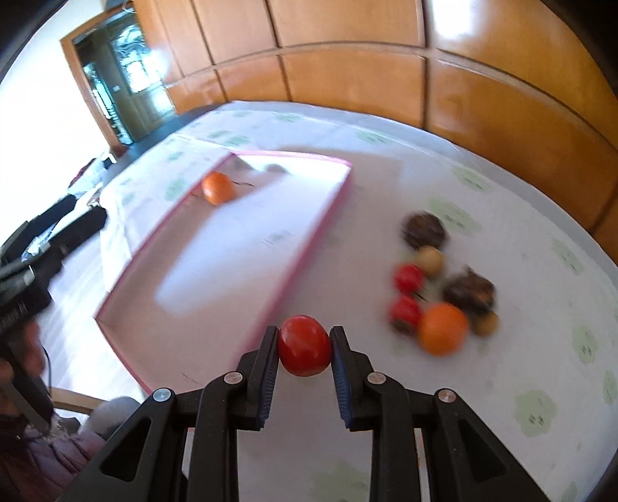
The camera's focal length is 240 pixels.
(1) To lose sight of the small yellow fruit at [430, 260] as quickly as possible by panning, which way should the camera go, left or right?
Solution: left
(2) Approaching the small yellow fruit at [430, 260] to sweep it over to the cherry tomato at [303, 344]: come at it from the right or left, in camera terms?
Solution: right
(3) Would it be correct to say the cherry tomato at [303, 344] sits farther from the lens than the small yellow fruit at [430, 260]?
Solution: no
(4) If the items were numbered upward starting from the bottom of the picture, which of the small yellow fruit at [430, 260] or the cherry tomato at [303, 344] gets the smaller number?
Solution: the cherry tomato
(5) For a grab at the centre of this view, which way would the grab be too far relative to the shallow pink-rimmed tray at [196, 297], left or right?
Solution: right
(6) Would the lens need a shorter focus distance for the cherry tomato at [303, 344] than for the small yellow fruit at [430, 260]?
Solution: yes
